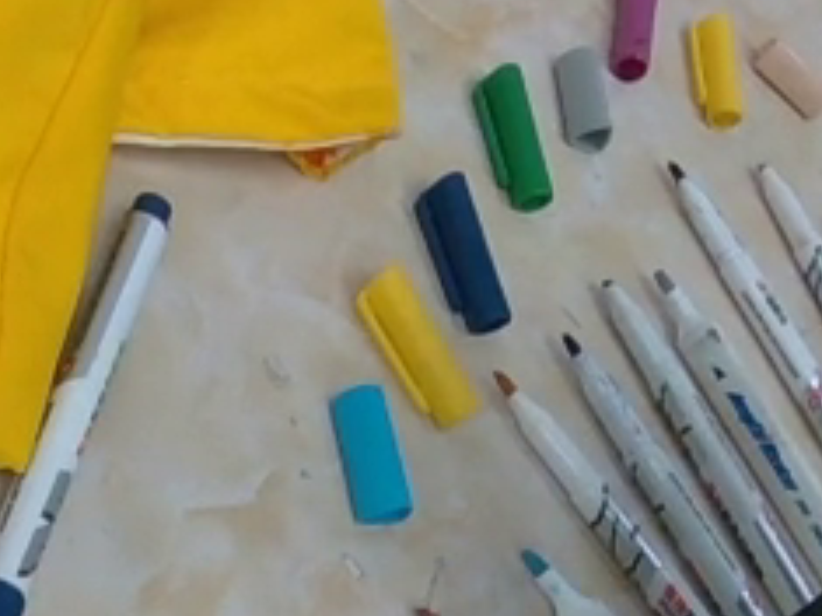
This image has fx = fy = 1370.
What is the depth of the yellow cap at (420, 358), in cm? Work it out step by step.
True size ≈ 3.9 cm
Edges: (375, 279), (457, 422)
Apparent size = sqrt((457 - 375)^2 + (422 - 279)^2) = 165 px
Depth = focal length * true size / apparent size = 1370 * 3.9 / 165 = 32.4 cm
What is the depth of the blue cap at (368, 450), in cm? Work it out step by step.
True size ≈ 3.1 cm
Edges: (354, 391), (387, 523)
Apparent size = sqrt((387 - 354)^2 + (523 - 391)^2) = 136 px
Depth = focal length * true size / apparent size = 1370 * 3.1 / 136 = 31.2 cm
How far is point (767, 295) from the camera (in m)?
0.409
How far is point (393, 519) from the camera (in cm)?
30.7
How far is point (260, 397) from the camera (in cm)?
30.4
